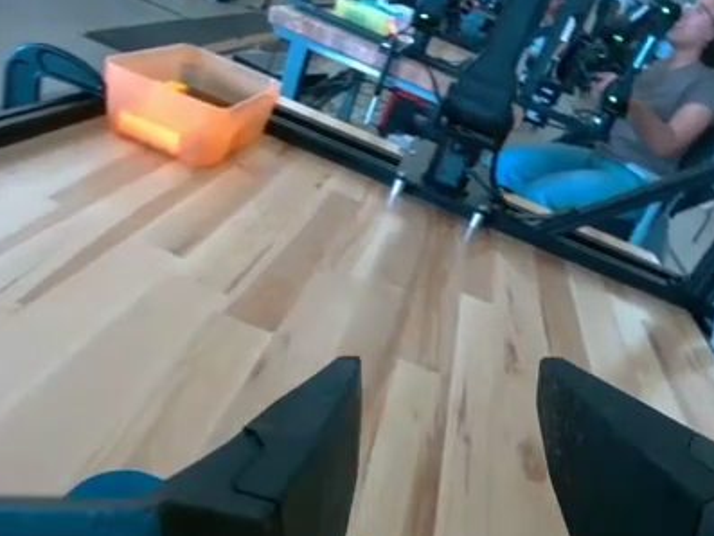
**Question:** Give me the range from the camera to the spot at 160,153. A rough figure will do. Tell me briefly.
**Answer:** The camera is 0.59m from the spot at 160,153.

**Question:** Verify: the orange tray at 187,103 has smaller depth from the camera than the spot at 4,315.
**Answer:** no

**Question:** the spot at 304,36 further from lens than the spot at 391,277
**Answer:** yes

**Question:** Depth estimate for the spot at 137,128, please. A rough figure will do. Tell me briefly.
**Answer:** I'd say 0.59m.

**Question:** Compared with the spot at 346,340, is the spot at 225,398 closer to the camera?
**Answer:** yes

**Question:** How far is the spot at 346,340 from the orange tray at 187,103? A rough figure will do. Tell me briefly.
**Answer:** I get 0.29m.

